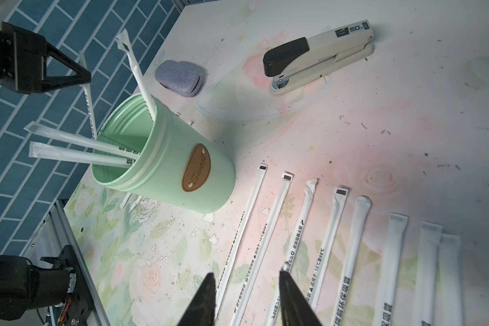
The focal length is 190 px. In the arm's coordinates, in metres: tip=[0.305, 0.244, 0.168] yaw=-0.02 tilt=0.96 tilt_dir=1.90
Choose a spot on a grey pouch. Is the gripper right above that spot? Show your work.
Grey pouch: at (177, 76)
Spot straight below the gripper: (302, 269)
Error right in the image ≈ -0.227 m
Error up in the image ≈ 0.370 m
Image right, in the arm's axes = (cos(yaw), sin(yaw)) = (cos(-0.02), sin(-0.02)) = (1.000, -0.020)
Image up, in the arm's axes = (-sin(yaw), cos(yaw)) = (0.020, 1.000)
Move = error right × image right + error up × image up = -0.227 × (1.000, -0.020) + 0.370 × (0.020, 1.000) = (-0.220, 0.375) m
Target = tip + move = (0.305, 0.244) + (-0.220, 0.375) = (0.085, 0.619) m
Distance to move = √((-0.220)² + 0.375²) = 0.435 m
Lined up (within 0.02 m)? 0.435 ≥ 0.02, so no
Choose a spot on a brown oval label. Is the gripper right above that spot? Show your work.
Brown oval label: at (198, 166)
Spot straight below the gripper: (302, 269)
Error right in the image ≈ -0.095 m
Error up in the image ≈ 0.106 m
Image right, in the arm's axes = (cos(yaw), sin(yaw)) = (cos(-0.02), sin(-0.02)) = (1.000, -0.020)
Image up, in the arm's axes = (-sin(yaw), cos(yaw)) = (0.020, 1.000)
Move = error right × image right + error up × image up = -0.095 × (1.000, -0.020) + 0.106 × (0.020, 1.000) = (-0.093, 0.108) m
Target = tip + move = (0.305, 0.244) + (-0.093, 0.108) = (0.212, 0.352) m
Distance to move = √((-0.093)² + 0.108²) = 0.143 m
Lined up (within 0.02 m)? 0.143 ≥ 0.02, so no
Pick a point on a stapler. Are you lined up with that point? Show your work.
Stapler: at (299, 61)
Spot straight below the gripper: (302, 269)
Error right in the image ≈ 0.036 m
Error up in the image ≈ 0.258 m
Image right, in the arm's axes = (cos(yaw), sin(yaw)) = (cos(-0.02), sin(-0.02)) = (1.000, -0.020)
Image up, in the arm's axes = (-sin(yaw), cos(yaw)) = (0.020, 1.000)
Move = error right × image right + error up × image up = 0.036 × (1.000, -0.020) + 0.258 × (0.020, 1.000) = (0.041, 0.257) m
Target = tip + move = (0.305, 0.244) + (0.041, 0.257) = (0.346, 0.501) m
Distance to move = √(0.041² + 0.257²) = 0.260 m
Lined up (within 0.02 m)? 0.260 ≥ 0.02, so no
